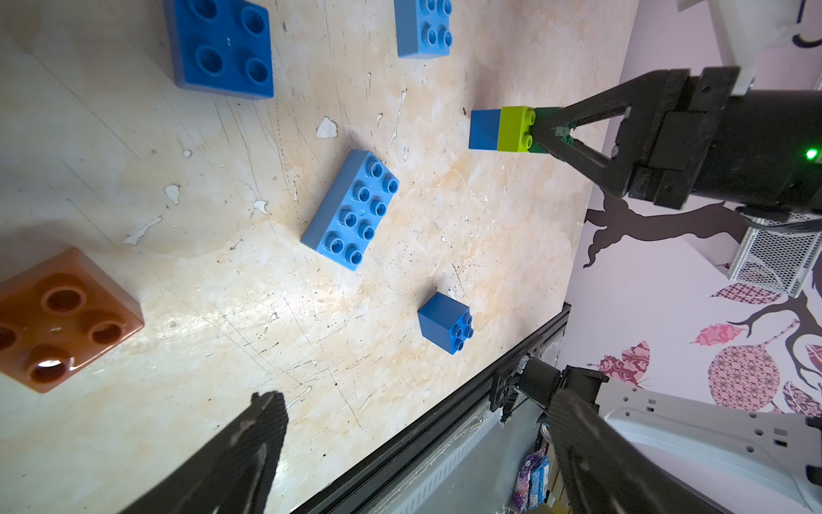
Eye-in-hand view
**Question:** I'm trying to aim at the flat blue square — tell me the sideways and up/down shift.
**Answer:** Shift it 72 millimetres left and 103 millimetres up.

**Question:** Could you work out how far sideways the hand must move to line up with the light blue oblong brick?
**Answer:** 37 millimetres left, more or less.

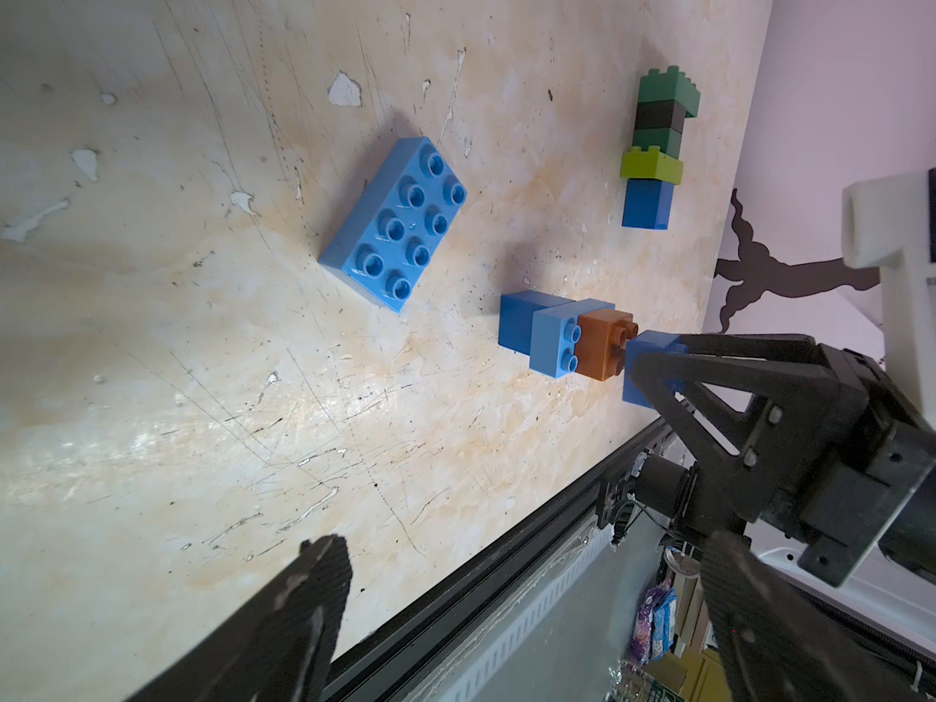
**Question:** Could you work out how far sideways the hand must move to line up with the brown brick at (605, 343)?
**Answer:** 45 millimetres right, more or less.

